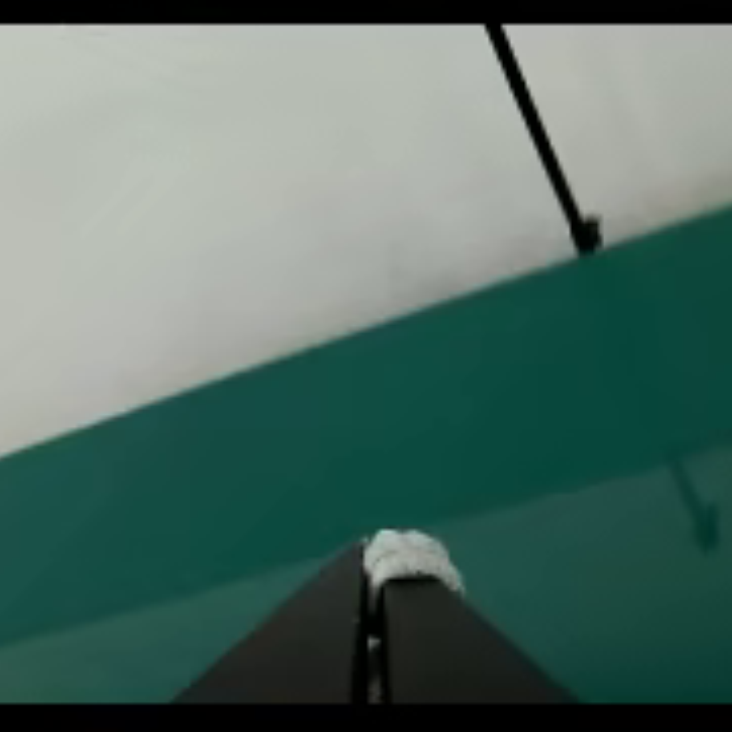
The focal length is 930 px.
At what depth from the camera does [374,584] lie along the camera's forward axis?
144 mm

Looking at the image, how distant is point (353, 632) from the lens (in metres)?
0.13

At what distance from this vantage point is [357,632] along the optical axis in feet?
0.43

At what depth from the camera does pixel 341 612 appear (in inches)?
5.12
